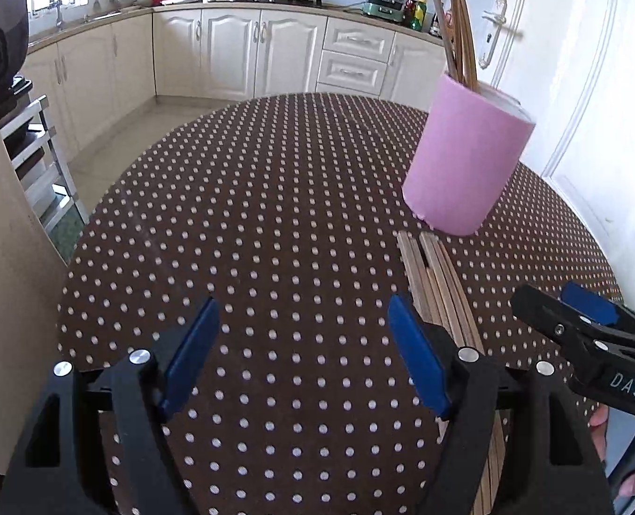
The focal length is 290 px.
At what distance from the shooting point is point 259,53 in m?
1.406

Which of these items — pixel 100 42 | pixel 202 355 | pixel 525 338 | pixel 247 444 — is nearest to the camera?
pixel 202 355

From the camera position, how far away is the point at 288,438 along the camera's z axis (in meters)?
0.116

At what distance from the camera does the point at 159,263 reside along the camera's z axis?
162mm

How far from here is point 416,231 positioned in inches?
8.28

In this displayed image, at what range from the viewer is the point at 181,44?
134.1 centimetres

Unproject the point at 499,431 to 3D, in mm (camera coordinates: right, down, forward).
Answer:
(102, 101, 118)

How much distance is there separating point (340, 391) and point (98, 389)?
0.359 feet

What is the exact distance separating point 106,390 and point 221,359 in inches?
3.08

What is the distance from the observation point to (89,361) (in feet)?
0.366

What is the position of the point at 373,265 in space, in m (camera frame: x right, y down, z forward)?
(0.037, 0.005, 0.188)

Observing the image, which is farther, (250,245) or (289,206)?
(289,206)

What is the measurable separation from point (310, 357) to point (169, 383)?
0.292 ft

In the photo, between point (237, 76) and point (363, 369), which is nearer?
point (363, 369)

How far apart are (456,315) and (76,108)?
1.695 m

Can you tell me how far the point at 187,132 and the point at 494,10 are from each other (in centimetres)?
85.4

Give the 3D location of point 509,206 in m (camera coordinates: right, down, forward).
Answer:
(0.209, -0.048, 0.261)

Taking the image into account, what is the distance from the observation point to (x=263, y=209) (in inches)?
8.03

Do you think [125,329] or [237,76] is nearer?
[125,329]

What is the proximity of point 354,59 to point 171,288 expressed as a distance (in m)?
1.721

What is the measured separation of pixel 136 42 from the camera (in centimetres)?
115.9

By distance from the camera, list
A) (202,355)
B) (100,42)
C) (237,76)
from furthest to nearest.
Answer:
1. (237,76)
2. (100,42)
3. (202,355)

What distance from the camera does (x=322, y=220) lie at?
0.676ft
